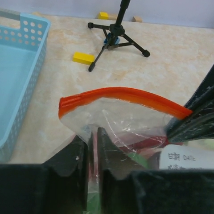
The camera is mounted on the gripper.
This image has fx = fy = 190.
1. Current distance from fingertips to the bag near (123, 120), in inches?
1.0
